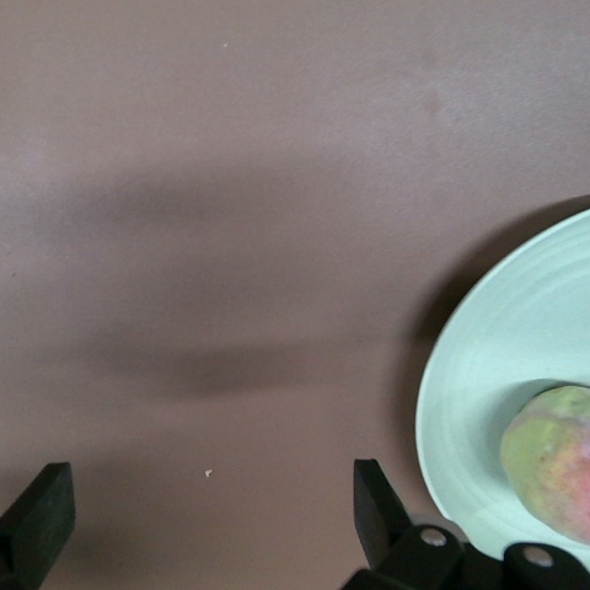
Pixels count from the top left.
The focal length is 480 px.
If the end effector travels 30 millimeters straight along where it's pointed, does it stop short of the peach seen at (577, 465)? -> yes
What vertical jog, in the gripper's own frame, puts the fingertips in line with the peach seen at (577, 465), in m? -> down: 0.022
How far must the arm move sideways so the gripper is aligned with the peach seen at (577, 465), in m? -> right: 0.161
